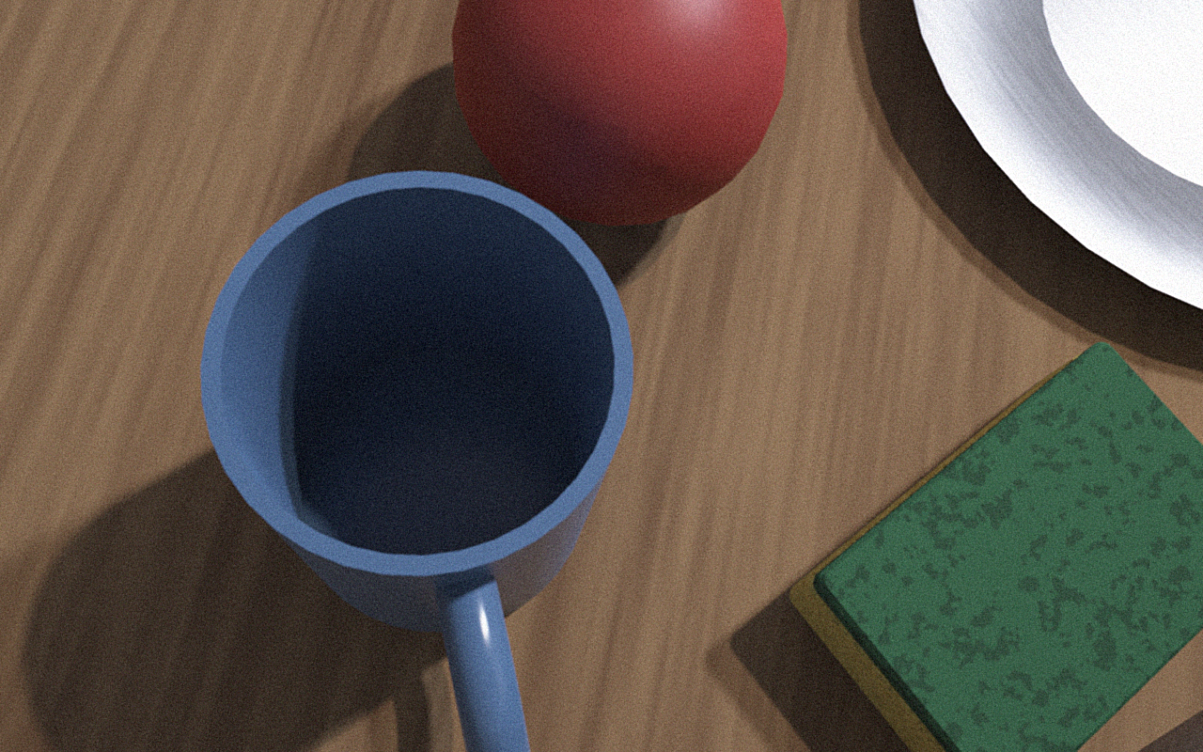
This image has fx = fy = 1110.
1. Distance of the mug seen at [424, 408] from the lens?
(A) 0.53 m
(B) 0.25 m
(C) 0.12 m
B
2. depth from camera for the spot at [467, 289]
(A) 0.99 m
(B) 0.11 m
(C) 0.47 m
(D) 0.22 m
D
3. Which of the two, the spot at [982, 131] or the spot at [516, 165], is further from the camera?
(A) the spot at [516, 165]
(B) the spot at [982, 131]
B
